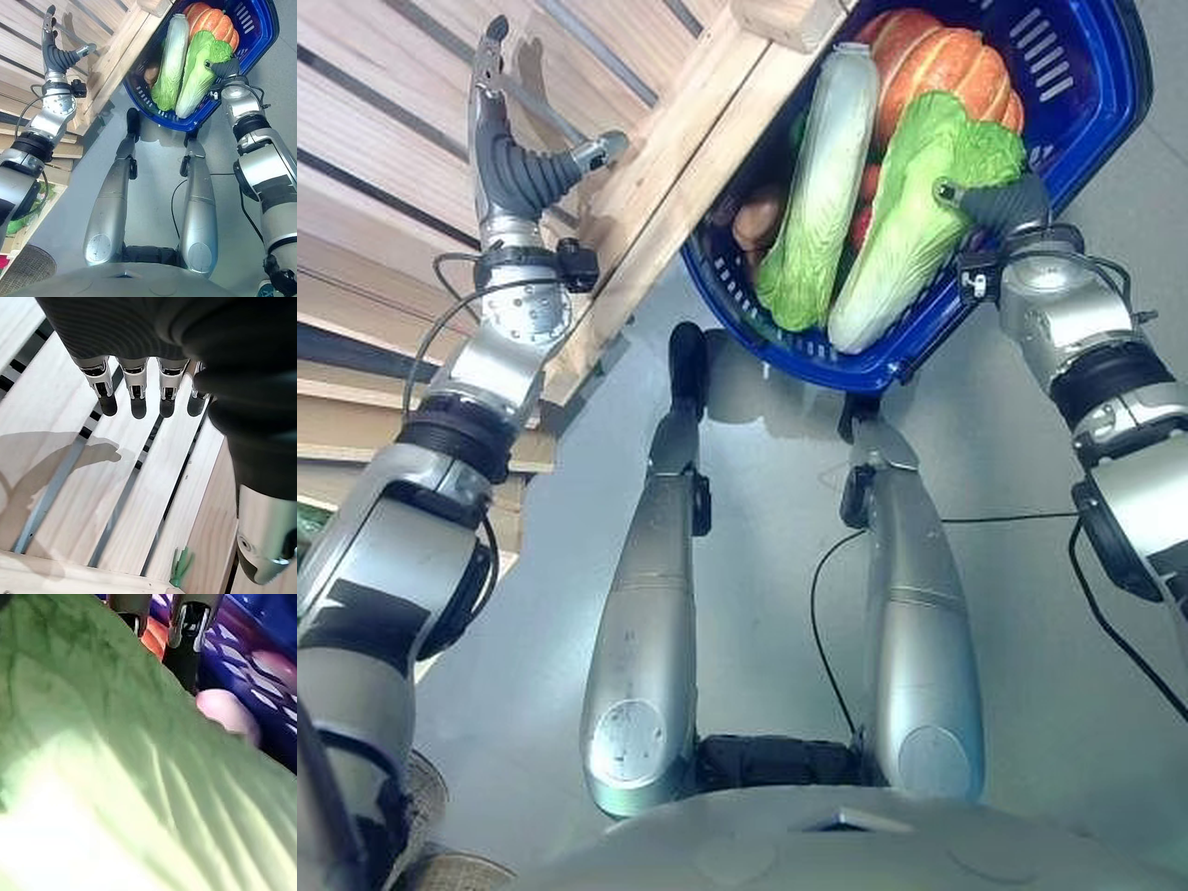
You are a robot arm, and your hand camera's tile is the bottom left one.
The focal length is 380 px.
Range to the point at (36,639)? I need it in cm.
10.1 cm
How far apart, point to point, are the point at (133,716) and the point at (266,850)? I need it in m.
0.054 m
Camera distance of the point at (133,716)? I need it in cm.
10.8 cm
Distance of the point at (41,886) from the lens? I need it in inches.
4.2 in
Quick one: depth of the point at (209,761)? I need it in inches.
4.6 in
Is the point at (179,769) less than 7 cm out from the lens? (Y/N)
N
